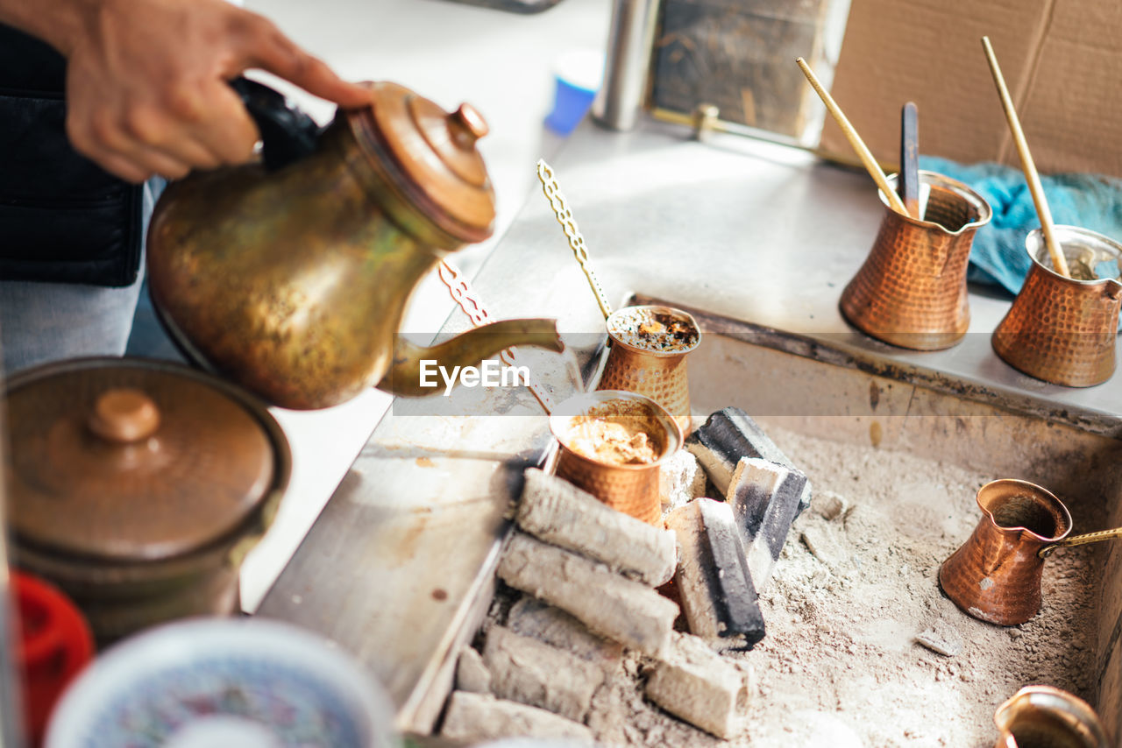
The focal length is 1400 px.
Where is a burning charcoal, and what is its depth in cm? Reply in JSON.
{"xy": [590, 593], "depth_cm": 79.6}
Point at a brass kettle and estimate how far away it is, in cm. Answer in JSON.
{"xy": [325, 250], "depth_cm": 70.0}
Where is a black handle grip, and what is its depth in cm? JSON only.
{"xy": [277, 123], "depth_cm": 69.9}
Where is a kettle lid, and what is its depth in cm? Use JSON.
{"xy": [429, 157], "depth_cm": 68.7}
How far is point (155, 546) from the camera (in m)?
0.603
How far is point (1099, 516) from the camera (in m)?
1.053
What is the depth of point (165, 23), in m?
0.666
